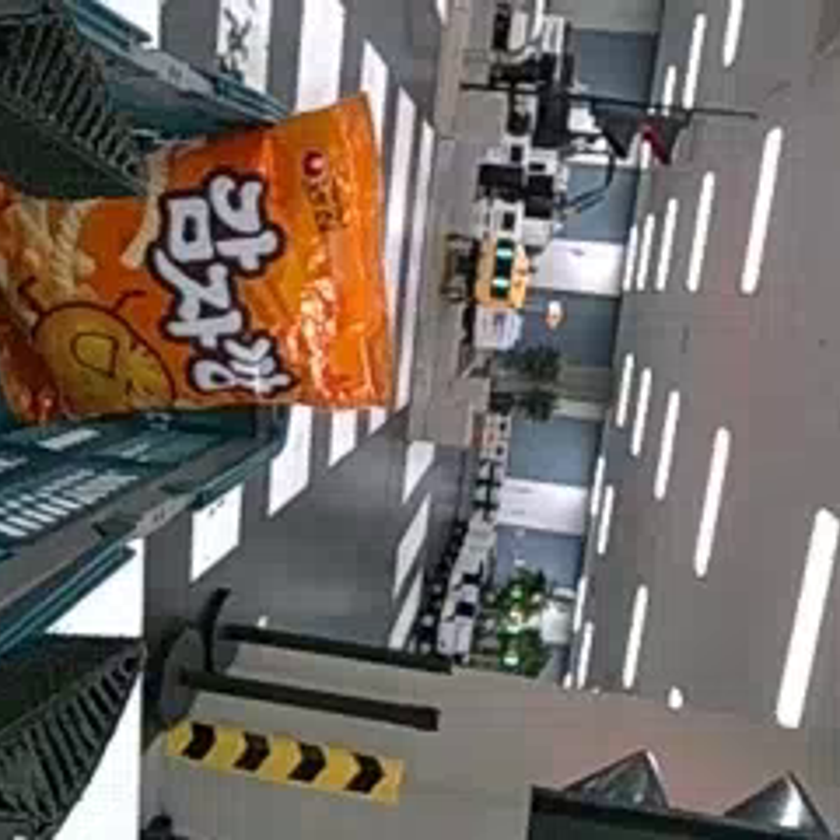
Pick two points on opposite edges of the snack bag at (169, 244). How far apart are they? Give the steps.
Physical span ≈ 13.5 cm
Opposite edges: (157, 154), (193, 408)
Apparent span = √((193 − 157)² + (408 − 154)²) = 257 px
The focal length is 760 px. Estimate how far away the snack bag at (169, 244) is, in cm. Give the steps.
Depth = focal length × physical span / apparent span = 760 × 13.5 / 257 = 39.9 cm
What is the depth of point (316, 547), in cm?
413.1
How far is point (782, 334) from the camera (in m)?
5.128
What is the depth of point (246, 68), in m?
2.459
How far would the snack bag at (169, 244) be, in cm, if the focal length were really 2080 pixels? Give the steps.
Depth = focal length × physical span / apparent span = 2080 × 13.5 / 257 = 109.3 cm
